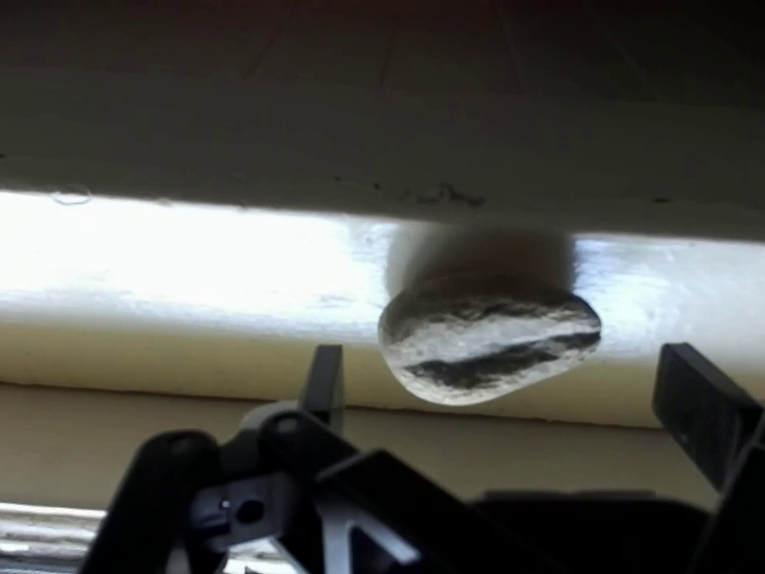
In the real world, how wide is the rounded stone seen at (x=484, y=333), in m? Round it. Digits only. 0.03
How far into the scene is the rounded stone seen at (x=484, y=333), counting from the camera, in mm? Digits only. 154
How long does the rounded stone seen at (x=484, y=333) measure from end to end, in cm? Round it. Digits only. 6
